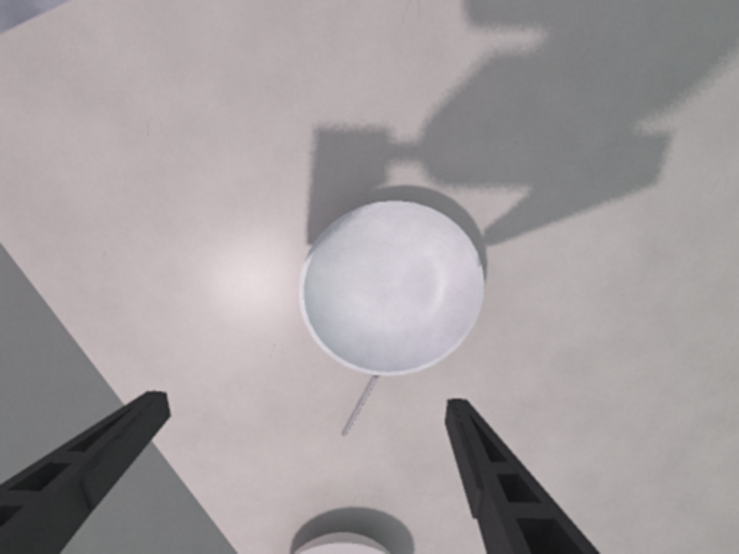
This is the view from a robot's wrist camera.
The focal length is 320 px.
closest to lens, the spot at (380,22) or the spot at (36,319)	spot at (380,22)
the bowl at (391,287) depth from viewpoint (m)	0.214
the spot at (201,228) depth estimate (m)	0.201
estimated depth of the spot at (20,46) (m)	0.169
